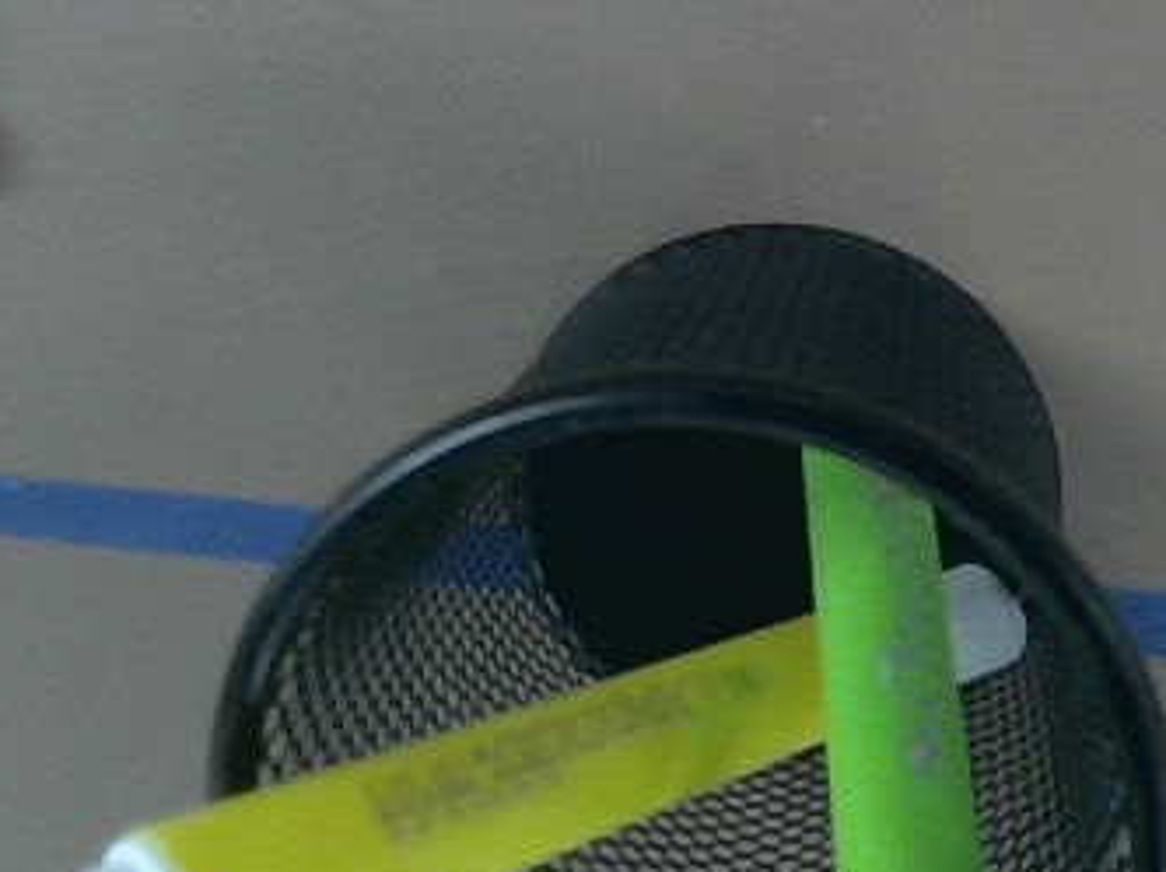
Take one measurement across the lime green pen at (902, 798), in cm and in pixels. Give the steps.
Actual span ≈ 1.5 cm
Opposite edges: (832, 806), (972, 792)
Span in pixels = √((972 − 832)² + (806 − 792)²) = 141 px
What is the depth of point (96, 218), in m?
0.242
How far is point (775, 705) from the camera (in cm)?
18.8
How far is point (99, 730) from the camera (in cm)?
26.0
